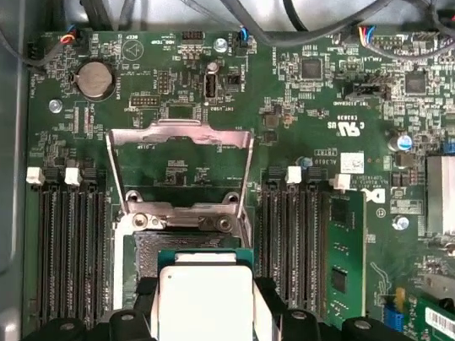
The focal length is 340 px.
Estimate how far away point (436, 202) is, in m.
0.177
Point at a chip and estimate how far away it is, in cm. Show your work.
Location: (416, 79)
Edge pixels: (415, 72), (415, 94)
Size in pixels = 94 - 72 = 22 px
True size ≈ 1.2 cm
Depth = focal length * true size / size in pixels = 340 * 1.2 / 22 = 18.5 cm
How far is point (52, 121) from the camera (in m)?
0.193
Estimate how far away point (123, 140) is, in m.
0.189
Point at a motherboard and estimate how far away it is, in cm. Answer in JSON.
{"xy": [335, 159], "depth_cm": 18.7}
